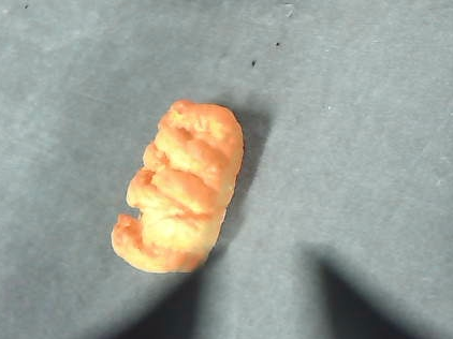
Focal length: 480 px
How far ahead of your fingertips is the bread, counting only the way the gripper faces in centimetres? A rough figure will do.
15
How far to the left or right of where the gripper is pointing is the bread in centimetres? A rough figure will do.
left 5
